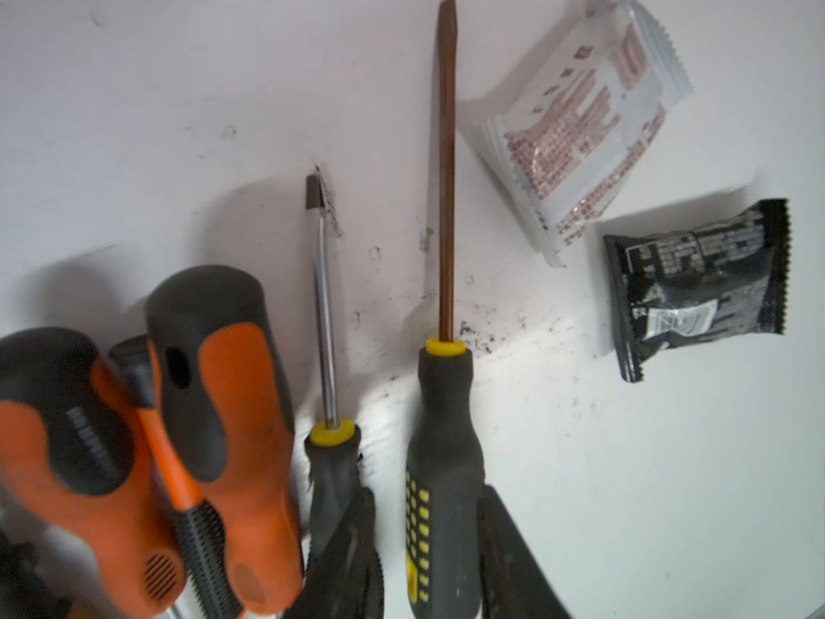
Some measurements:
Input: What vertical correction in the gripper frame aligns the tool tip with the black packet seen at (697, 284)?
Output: 3.8 centimetres up
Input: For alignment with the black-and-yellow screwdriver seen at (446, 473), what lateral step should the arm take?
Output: 0.7 centimetres right
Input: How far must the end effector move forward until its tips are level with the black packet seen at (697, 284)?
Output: 5.5 centimetres
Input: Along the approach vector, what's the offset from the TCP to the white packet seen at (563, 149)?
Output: 4.9 centimetres
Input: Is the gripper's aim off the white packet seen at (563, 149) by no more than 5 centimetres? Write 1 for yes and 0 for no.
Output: 0
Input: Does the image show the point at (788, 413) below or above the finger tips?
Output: Above
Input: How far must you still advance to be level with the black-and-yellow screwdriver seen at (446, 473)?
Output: 1.2 centimetres
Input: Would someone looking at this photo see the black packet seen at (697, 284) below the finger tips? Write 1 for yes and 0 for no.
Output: 0
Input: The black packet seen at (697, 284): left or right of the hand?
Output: Right
